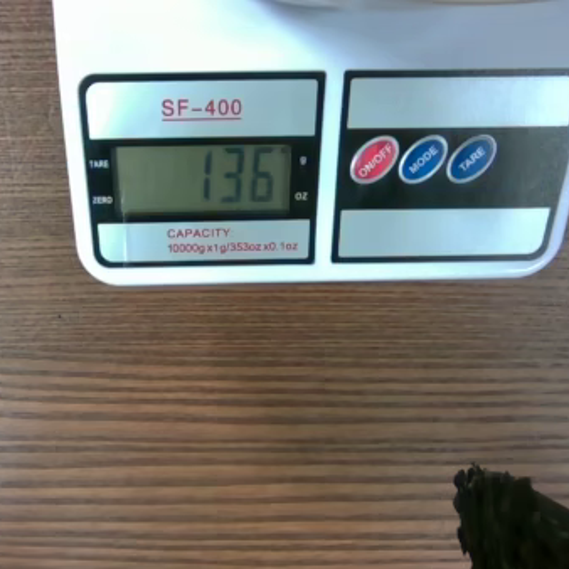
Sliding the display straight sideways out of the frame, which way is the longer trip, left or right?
right
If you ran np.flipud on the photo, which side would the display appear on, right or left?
left
